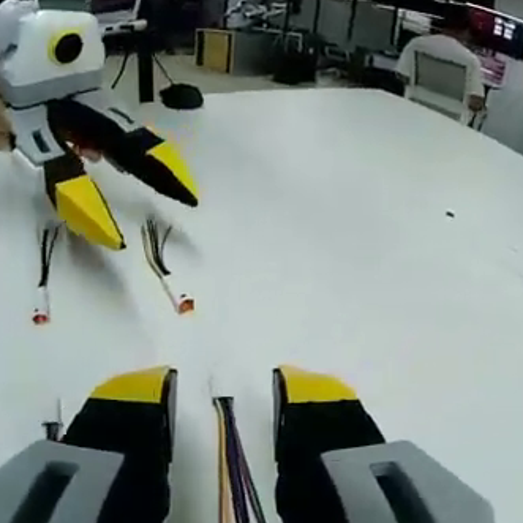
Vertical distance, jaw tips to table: 0.040 meters.
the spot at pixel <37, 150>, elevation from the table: 0.084 meters.
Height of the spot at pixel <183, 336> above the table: 0.000 meters.
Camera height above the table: 0.159 meters.
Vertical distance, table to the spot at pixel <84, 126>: 0.083 meters.
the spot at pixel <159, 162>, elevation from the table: 0.067 meters.
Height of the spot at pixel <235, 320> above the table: 0.000 meters.
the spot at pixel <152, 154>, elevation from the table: 0.071 meters.
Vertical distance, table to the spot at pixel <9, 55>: 0.145 meters.
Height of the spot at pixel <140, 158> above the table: 0.067 meters.
